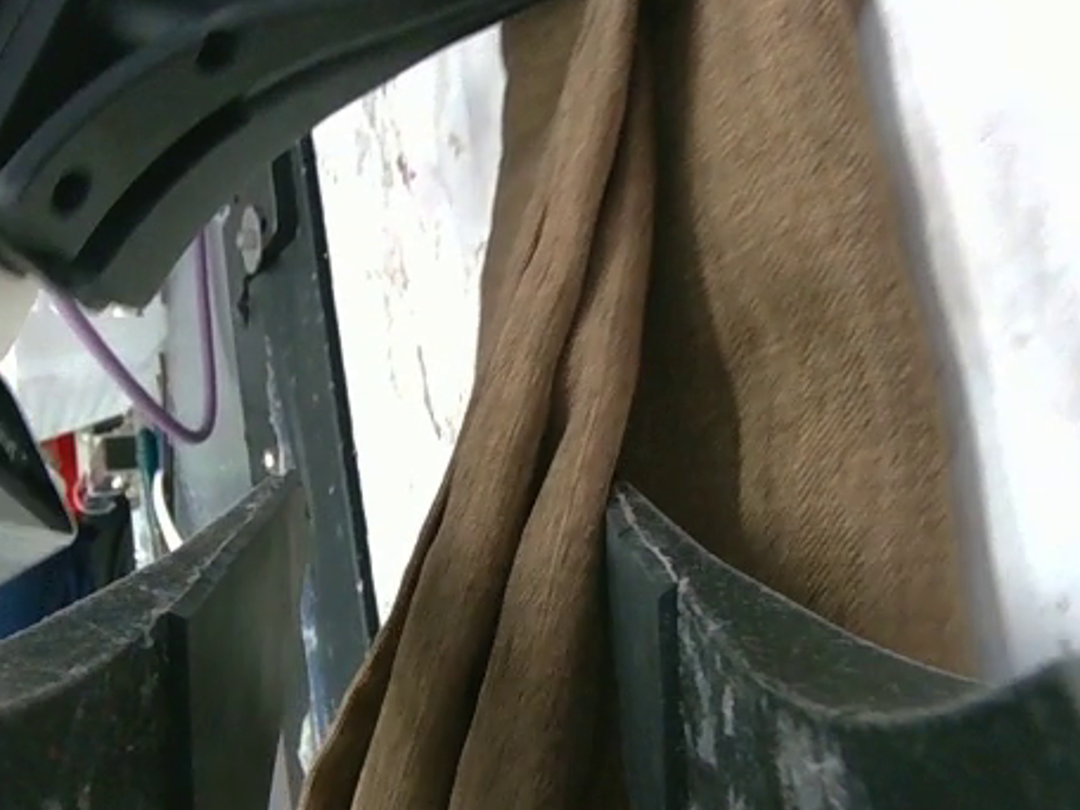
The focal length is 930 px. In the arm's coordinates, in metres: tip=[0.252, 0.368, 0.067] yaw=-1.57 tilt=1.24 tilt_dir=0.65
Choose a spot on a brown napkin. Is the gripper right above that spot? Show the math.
Brown napkin: pixel (704, 332)
Where the gripper would land: (450, 502)
Offset right in the image ≈ 0.016 m
Offset up in the image ≈ 0.027 m
Image right, in the arm's axes = (cos(yaw), sin(yaw)) = (cos(-1.57), sin(-1.57)) = (0.001, -1.000)
Image up, in the arm's axes = (-sin(yaw), cos(yaw)) = (1.000, 0.001)
Move = offset right × image right + offset up × image up = 0.016 × (0.001, -1.000) + 0.027 × (1.000, 0.001) = (0.027, -0.016) m
Goal = tip + move = (0.252, 0.368) + (0.027, -0.016) = (0.279, 0.352) m
Distance to move = √(0.027² + (-0.016)²) = 0.031 m
Lined up (within 0.02 m)? 0.031 ≥ 0.02, so no
